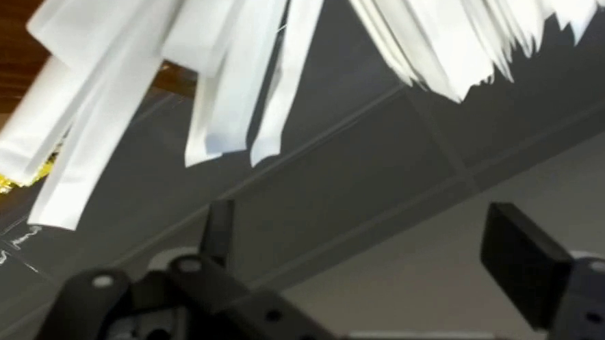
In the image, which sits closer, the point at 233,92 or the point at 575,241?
the point at 233,92

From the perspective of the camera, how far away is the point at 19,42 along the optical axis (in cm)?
18.8

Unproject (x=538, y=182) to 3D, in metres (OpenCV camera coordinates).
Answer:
(0.199, 0.011, 0.441)

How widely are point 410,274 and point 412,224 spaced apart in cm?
4.8

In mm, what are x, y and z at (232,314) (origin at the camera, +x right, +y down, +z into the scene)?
(-13, 26, 91)

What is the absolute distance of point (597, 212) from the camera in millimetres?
401

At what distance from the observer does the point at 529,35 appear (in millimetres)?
191

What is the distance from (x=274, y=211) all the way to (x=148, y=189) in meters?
0.12

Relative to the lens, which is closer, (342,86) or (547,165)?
(342,86)

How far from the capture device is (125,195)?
0.45 m

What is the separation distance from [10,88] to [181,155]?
21.6 centimetres

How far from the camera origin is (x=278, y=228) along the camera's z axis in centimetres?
48.3

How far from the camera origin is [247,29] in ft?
0.43

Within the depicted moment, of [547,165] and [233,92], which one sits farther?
[547,165]

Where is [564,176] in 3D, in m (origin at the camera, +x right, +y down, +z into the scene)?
(0.214, 0.006, 0.432)

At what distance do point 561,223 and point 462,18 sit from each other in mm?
293

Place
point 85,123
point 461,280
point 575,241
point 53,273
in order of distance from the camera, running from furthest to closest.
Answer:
point 53,273 > point 461,280 > point 575,241 > point 85,123

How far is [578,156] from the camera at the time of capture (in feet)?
1.43

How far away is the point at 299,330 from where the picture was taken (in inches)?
3.47

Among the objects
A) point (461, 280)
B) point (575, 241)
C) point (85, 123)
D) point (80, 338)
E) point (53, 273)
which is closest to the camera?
point (80, 338)

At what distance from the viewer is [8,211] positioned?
456mm

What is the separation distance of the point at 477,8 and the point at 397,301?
0.33 m

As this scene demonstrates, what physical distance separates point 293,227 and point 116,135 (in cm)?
35.0
